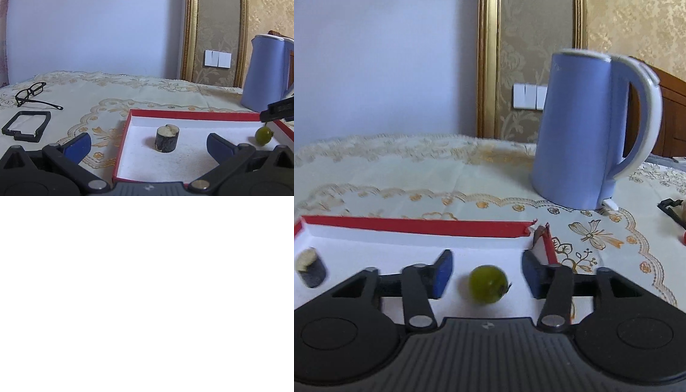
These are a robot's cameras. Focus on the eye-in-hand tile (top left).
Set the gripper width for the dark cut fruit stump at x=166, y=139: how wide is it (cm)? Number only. 3.3
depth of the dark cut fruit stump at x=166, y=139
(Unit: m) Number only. 0.253
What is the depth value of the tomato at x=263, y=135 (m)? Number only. 0.270
